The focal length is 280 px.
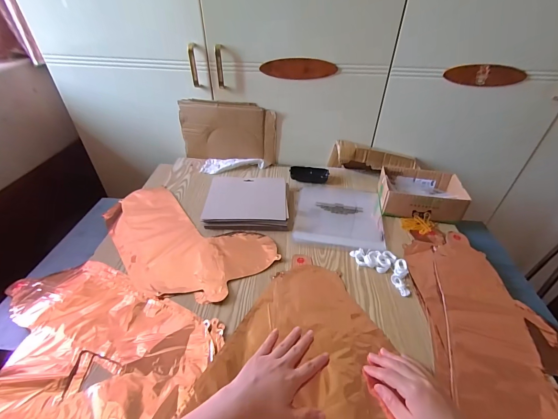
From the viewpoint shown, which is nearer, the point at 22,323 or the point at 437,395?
the point at 437,395

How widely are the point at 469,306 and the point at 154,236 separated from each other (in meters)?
0.65

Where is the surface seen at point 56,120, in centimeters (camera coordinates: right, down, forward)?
(-81.0, -32.5, 101.4)

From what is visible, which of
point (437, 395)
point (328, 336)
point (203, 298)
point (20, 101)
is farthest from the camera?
point (20, 101)

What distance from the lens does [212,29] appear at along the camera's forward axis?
1003 millimetres

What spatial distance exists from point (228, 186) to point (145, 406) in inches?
18.86

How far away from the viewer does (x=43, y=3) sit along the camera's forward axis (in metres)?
0.76

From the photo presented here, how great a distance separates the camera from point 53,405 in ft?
1.22

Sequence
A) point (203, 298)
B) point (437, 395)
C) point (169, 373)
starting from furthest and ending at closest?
point (203, 298) → point (169, 373) → point (437, 395)

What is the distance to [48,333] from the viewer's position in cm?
44.6

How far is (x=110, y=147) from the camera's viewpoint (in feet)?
3.32

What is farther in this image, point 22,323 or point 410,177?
point 410,177

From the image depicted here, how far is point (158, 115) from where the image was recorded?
1060 mm

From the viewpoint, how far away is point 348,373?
409 mm

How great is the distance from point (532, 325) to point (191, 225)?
68.2cm

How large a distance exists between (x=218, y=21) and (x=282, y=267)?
3.026 ft

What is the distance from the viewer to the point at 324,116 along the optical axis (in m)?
0.80

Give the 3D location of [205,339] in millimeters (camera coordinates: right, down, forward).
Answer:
(-116, 204, 439)

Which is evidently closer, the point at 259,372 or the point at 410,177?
the point at 259,372

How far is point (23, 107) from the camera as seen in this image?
2.935ft

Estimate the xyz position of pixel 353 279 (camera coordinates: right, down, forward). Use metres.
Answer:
(0.145, 0.136, 0.543)

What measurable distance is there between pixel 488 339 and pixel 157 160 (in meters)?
1.13

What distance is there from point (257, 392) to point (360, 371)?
0.539ft
